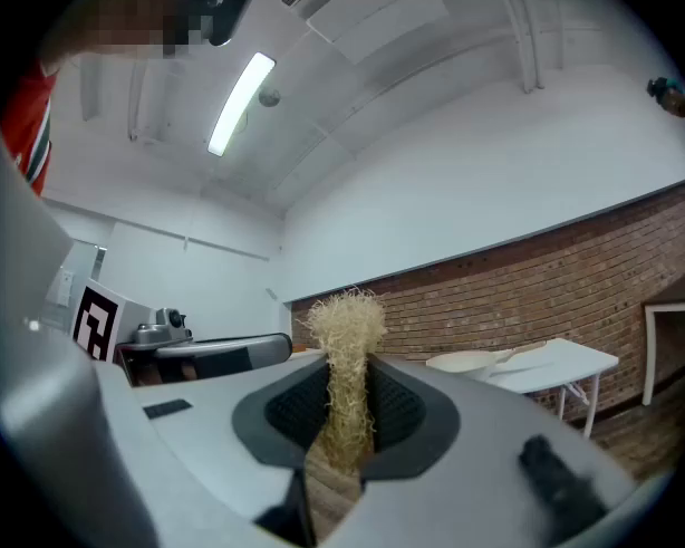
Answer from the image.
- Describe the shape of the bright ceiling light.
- Long and narrow
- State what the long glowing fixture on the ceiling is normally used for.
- Lighting the room
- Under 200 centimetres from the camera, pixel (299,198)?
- No.
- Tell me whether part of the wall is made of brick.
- Yes, the lower part of the wall is brick.
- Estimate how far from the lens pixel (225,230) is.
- Around 230 centimetres.
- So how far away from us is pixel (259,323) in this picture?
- Around 236 centimetres.
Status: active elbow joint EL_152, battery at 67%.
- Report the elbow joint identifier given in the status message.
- The elbow joint identifier is EL_152.
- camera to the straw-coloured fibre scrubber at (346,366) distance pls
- Around 10 centimetres.
